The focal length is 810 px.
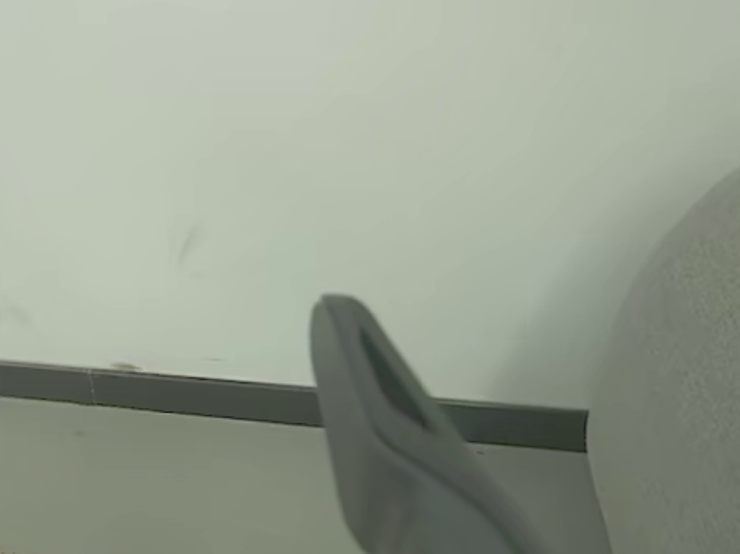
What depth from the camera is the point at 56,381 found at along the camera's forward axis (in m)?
0.699

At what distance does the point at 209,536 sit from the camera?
627 millimetres

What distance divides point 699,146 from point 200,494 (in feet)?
1.362

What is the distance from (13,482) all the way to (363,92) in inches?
16.57

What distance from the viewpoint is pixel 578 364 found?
667mm

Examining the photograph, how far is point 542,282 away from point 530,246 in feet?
0.105

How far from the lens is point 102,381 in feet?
2.293

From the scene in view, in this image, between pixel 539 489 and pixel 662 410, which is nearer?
pixel 662 410

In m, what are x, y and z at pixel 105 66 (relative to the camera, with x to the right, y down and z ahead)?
(-0.166, -0.139, 0.517)

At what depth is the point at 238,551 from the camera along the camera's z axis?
621 millimetres

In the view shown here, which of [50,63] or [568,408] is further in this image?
[568,408]

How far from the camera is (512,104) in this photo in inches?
21.11

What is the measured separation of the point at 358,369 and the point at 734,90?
19.08 inches

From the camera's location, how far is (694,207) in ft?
1.724

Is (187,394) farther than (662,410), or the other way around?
(187,394)

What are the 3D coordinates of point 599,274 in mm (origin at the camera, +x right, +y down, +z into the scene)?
(145, -1, 615)

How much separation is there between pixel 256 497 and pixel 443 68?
0.355m

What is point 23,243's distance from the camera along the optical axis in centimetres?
60.9

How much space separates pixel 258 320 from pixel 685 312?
0.967 ft

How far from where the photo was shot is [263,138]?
0.551m

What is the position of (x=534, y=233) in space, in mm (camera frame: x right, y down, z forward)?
(102, -28, 594)
